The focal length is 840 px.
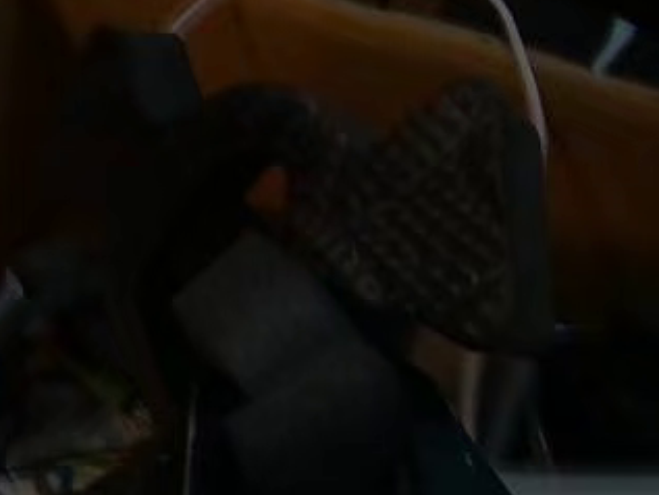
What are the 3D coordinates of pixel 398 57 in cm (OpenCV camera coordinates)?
(2.6, -7.5, 34.2)

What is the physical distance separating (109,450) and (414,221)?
33.0 cm

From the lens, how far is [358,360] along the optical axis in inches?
3.24

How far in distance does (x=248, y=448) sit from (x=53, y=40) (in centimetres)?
38.5

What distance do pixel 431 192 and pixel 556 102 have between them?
0.839ft

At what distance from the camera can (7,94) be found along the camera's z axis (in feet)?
1.340

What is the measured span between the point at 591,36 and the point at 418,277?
0.998 ft

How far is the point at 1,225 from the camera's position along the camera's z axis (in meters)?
0.433

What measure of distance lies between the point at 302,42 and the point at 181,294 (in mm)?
282

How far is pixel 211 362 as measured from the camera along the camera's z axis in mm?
87

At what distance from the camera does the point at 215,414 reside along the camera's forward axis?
0.283 feet

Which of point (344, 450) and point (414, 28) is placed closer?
point (344, 450)

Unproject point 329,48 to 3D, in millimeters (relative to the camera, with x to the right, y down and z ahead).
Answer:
(-1, -82, 355)

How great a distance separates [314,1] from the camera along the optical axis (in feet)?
1.160

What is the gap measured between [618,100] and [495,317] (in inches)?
10.09

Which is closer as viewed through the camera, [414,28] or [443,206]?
[443,206]

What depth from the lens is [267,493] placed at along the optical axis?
82mm

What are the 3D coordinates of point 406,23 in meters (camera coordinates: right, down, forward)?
(0.030, -0.089, 0.344)

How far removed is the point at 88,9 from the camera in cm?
40.2

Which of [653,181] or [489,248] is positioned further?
[653,181]

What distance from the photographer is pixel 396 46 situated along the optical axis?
0.342 metres
